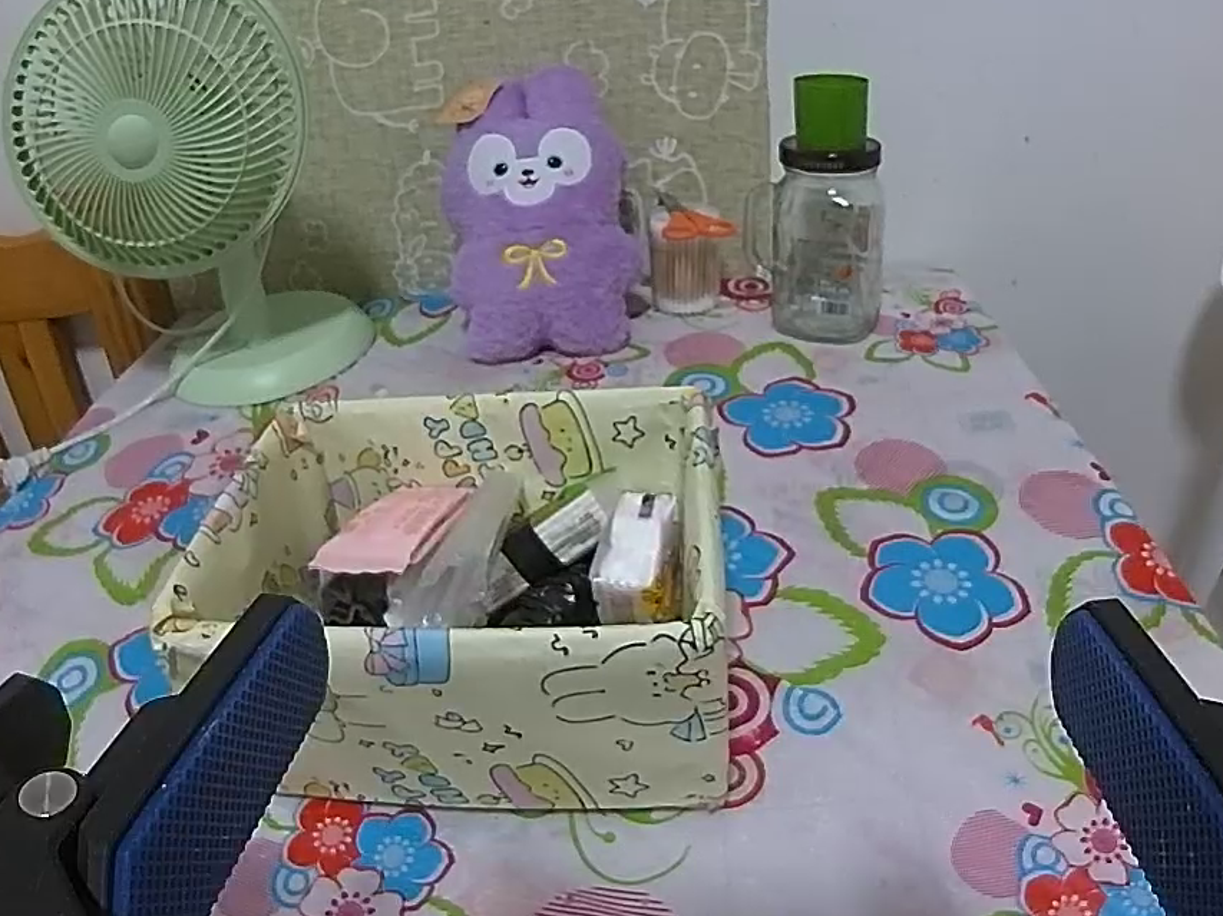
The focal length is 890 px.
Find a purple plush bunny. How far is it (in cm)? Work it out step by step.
Location: (541, 227)
Edges: (450, 224), (621, 207)
Span in the image = √((621 - 450)² + (224 - 207)²) = 172 px
True span ≈ 12.7 cm
Depth = focal length × true span / span in the image = 890 × 12.7 / 172 = 65.7 cm
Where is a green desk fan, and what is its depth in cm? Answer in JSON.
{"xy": [165, 148], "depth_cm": 46.4}
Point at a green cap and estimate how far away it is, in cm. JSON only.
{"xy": [830, 111], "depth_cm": 57.5}
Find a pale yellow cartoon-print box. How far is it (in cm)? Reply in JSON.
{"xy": [552, 707], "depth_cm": 26.0}
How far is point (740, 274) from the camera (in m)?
0.747
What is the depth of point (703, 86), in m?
0.691
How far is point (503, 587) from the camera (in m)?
0.339
